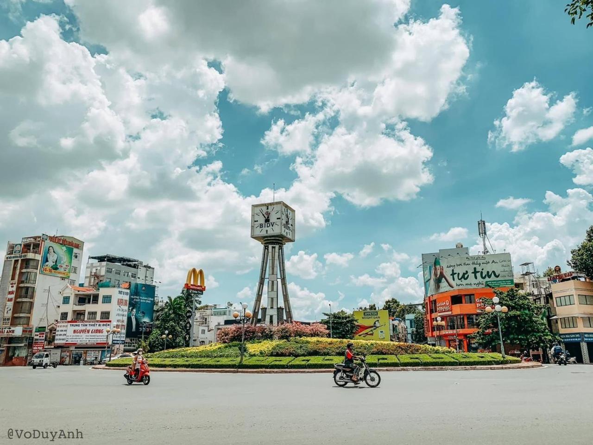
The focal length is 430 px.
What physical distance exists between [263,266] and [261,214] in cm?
621

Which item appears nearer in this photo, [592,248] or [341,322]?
[592,248]

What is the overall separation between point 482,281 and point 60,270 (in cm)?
6246

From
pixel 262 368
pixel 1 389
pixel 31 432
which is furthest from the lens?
pixel 262 368

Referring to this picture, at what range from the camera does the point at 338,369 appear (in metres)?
14.7

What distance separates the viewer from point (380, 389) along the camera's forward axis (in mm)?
13375

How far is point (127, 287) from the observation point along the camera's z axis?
66312 mm

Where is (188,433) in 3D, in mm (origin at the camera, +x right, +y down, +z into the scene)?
(-1691, 3312, 6781)

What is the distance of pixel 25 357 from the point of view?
5997 centimetres

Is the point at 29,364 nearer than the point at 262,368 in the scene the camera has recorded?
No

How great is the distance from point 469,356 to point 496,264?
39.0m

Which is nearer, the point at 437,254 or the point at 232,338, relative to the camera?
the point at 232,338

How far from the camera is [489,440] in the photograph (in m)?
6.08

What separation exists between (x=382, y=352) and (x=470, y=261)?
3797cm

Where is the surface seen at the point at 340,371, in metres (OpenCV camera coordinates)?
(1.49, 5.09, 14.75)

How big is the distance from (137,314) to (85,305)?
294 inches

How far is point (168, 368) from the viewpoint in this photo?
26.2m

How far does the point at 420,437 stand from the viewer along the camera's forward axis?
20.6 ft

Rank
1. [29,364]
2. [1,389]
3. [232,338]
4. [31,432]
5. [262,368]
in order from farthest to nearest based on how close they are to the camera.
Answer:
1. [29,364]
2. [232,338]
3. [262,368]
4. [1,389]
5. [31,432]

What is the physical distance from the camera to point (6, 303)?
61.2m

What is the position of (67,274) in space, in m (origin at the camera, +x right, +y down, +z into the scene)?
(-36.03, 8.12, 67.94)

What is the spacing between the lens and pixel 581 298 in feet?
148

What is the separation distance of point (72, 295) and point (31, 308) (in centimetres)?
550
